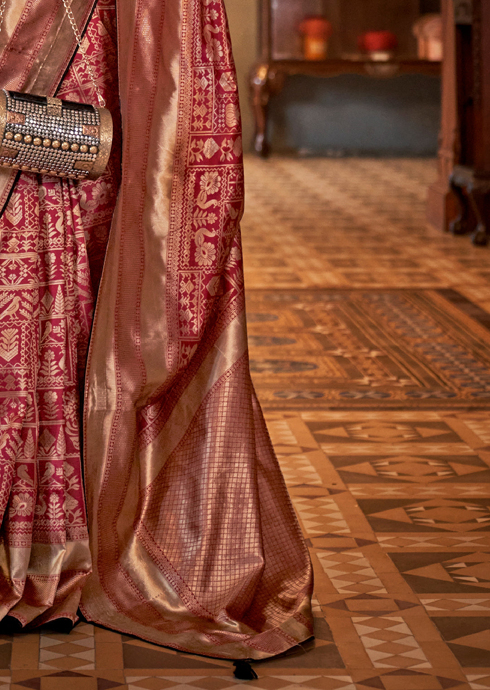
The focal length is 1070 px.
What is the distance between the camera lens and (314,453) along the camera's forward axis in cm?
313

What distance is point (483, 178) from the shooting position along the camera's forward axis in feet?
22.0

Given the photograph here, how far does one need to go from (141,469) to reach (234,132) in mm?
671

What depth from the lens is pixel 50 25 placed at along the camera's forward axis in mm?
1922

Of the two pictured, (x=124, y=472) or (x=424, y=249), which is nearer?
(x=124, y=472)

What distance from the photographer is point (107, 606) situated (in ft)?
6.61

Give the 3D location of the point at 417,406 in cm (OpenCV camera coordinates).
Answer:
(59, 21, 363)

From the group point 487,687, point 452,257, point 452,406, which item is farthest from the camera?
point 452,257

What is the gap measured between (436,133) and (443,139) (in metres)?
5.06

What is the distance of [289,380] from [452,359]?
735 millimetres

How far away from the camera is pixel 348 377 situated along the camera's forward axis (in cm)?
399

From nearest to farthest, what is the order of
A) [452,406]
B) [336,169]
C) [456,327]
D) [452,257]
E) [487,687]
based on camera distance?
[487,687], [452,406], [456,327], [452,257], [336,169]

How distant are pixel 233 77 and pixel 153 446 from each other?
2.37 ft

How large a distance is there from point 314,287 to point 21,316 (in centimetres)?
373

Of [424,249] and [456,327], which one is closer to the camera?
[456,327]

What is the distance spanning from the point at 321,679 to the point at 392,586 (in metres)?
0.45

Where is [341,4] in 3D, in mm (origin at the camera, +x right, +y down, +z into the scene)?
(1078, -3819, 12023)

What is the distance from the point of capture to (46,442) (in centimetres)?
200

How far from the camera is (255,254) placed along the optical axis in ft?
21.5

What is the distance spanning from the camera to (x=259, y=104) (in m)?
11.6

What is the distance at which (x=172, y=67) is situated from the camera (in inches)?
77.6

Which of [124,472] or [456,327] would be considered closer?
[124,472]

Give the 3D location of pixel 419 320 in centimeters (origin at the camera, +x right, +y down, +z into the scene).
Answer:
(80, -11, 489)
